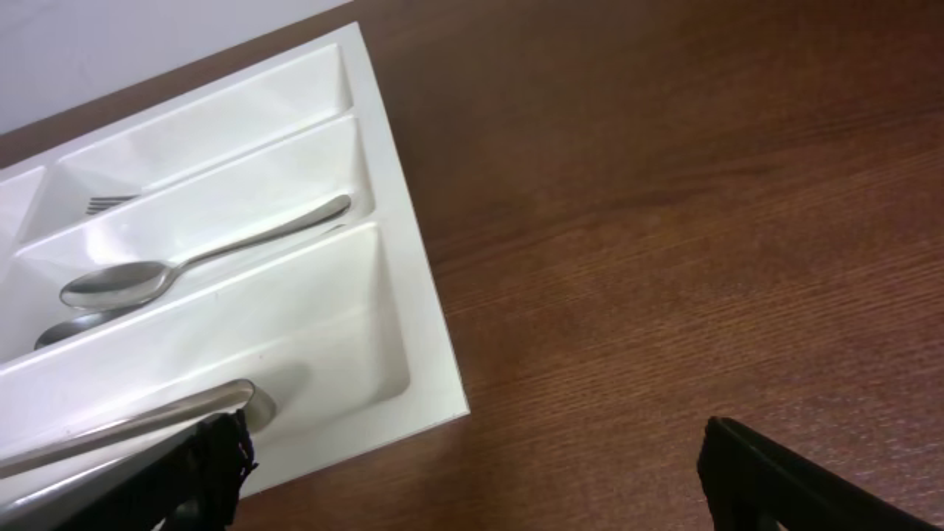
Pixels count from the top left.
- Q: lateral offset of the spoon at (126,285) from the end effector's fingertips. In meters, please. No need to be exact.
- 0.22 meters left.
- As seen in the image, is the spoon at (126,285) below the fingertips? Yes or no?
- No.
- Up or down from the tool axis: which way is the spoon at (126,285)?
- Down.
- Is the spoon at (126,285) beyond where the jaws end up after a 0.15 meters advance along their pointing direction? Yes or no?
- Yes.
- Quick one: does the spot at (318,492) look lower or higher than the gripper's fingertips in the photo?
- Lower.
